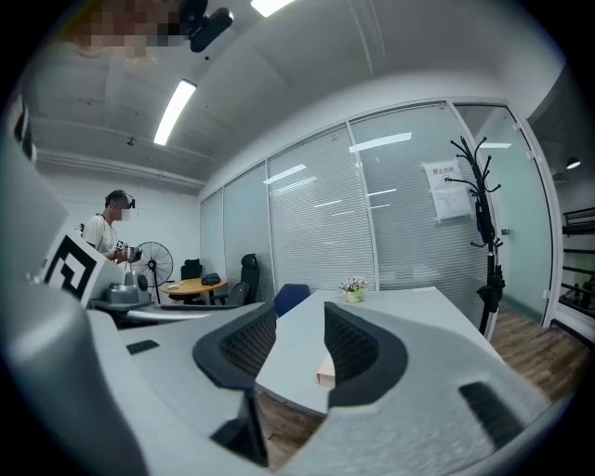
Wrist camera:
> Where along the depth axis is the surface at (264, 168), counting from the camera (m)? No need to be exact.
The depth is 1.71 m.
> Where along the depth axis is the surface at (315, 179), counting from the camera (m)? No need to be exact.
The depth is 1.32 m.
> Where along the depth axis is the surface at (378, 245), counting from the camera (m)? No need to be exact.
The depth is 1.01 m.
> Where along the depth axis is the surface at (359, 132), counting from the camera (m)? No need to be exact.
The depth is 1.09 m.
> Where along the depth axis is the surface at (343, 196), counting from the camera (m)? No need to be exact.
The depth is 1.17 m.
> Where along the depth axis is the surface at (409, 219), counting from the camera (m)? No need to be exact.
The depth is 0.89 m.
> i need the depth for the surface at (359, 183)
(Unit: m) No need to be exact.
Roughly 1.10 m.
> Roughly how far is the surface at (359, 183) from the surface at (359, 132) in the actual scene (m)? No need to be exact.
~0.53 m
